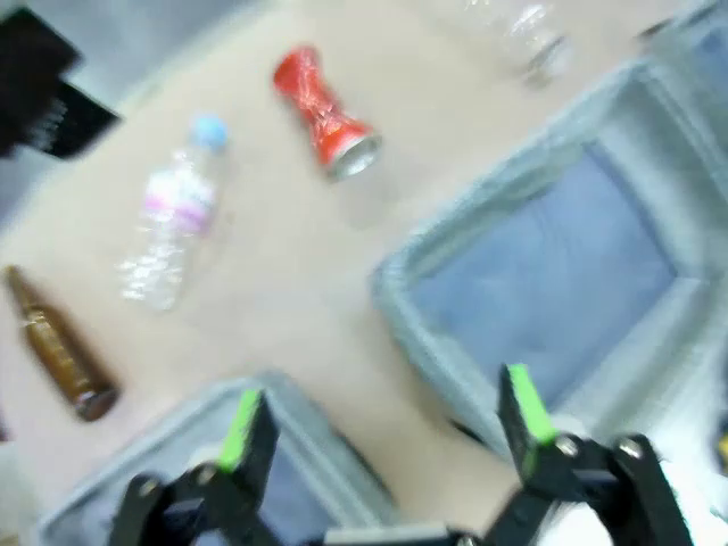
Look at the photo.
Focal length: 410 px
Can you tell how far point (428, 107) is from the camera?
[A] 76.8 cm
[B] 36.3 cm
[B] 36.3 cm
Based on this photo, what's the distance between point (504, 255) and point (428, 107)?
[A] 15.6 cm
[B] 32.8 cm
[A] 15.6 cm
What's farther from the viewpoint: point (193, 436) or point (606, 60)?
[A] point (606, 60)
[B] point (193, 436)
[A] point (606, 60)
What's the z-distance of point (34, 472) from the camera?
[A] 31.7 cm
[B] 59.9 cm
[A] 31.7 cm
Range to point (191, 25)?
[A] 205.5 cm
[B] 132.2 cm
[B] 132.2 cm
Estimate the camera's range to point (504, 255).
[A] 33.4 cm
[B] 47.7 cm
[A] 33.4 cm
